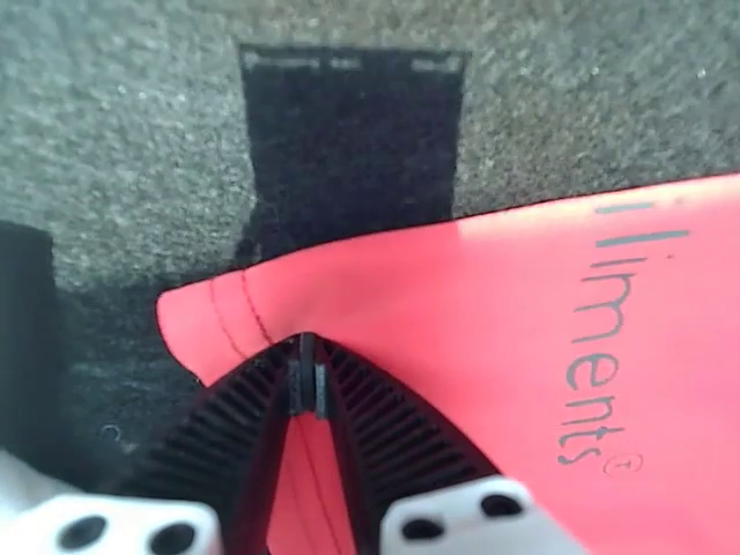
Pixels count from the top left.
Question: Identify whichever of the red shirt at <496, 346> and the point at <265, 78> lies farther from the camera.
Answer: The red shirt at <496, 346>, it's more distant.

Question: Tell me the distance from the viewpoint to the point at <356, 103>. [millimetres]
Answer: It's roughly 117 millimetres from the lens.

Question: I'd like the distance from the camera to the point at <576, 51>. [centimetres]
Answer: Maybe 11.4 centimetres.

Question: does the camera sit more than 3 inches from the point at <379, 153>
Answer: Yes

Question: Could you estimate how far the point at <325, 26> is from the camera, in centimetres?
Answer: About 10.9 centimetres from the camera.

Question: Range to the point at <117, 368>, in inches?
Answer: About 5.8 inches.

